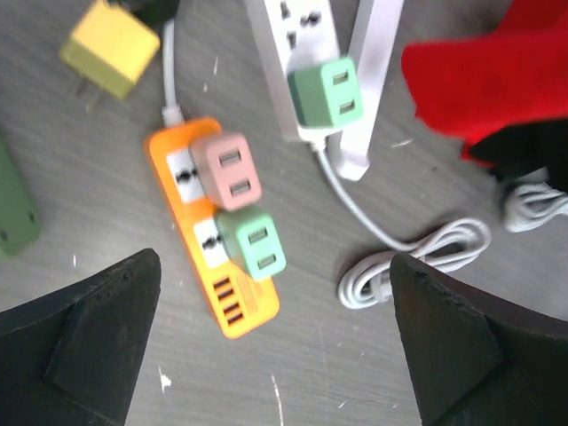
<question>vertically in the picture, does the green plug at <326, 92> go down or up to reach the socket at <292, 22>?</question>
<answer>up</answer>
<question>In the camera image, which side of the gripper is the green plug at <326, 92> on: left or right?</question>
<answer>right</answer>
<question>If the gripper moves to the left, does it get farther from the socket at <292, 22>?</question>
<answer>yes</answer>
